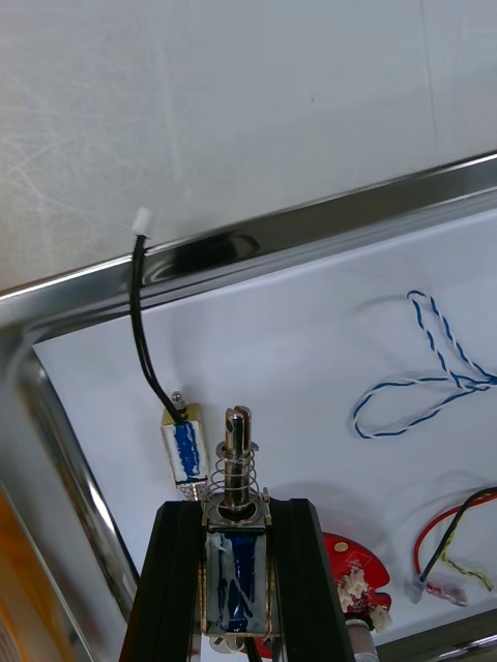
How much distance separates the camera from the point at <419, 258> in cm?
16 cm

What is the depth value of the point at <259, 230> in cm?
12 cm

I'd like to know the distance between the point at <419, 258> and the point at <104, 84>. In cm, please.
13 cm

